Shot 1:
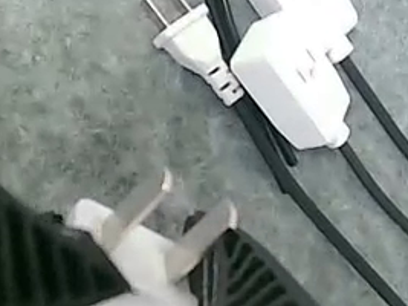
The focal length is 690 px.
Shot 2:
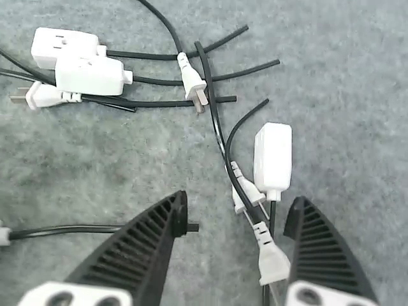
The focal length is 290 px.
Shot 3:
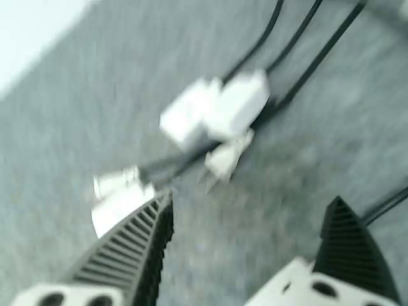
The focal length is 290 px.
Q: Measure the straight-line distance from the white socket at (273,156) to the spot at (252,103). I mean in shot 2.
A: approximately 6.7 cm
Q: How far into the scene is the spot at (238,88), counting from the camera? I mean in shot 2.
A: approximately 25.2 cm
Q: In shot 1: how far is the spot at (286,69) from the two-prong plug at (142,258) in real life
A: approximately 14.9 cm
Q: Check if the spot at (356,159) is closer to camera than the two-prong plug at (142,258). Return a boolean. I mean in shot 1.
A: false
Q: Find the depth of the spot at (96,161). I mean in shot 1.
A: approximately 24.9 cm
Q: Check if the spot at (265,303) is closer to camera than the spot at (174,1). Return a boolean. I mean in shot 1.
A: true
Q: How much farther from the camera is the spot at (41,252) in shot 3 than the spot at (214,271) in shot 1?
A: 14.0 cm
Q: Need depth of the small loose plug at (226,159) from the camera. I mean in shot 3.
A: approximately 21.2 cm
